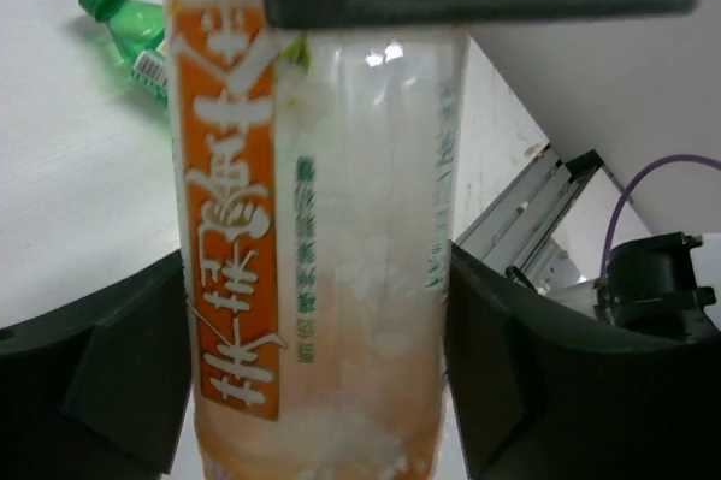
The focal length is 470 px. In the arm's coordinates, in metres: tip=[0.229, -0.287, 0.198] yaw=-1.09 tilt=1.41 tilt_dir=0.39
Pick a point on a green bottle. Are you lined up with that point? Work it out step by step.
Green bottle: pixel (134, 22)
Where the gripper would land, going straight down: (179, 353)
Offset right in the picture ≈ -0.078 m
Offset up in the picture ≈ 0.216 m
Picture right, in the arm's axes = (cos(yaw), sin(yaw)) = (cos(-1.09), sin(-1.09)) = (0.462, -0.887)
Picture up, in the arm's axes = (-sin(yaw), cos(yaw)) = (0.887, 0.462)
Move = offset right × picture right + offset up × picture up = -0.078 × (0.462, -0.887) + 0.216 × (0.887, 0.462) = (0.156, 0.169) m
Goal = tip + move = (0.229, -0.287) + (0.156, 0.169) = (0.385, -0.118) m
Distance to move = √(0.156² + 0.169²) = 0.230 m
Lined up (within 0.02 m)? 0.230 ≥ 0.02, so no
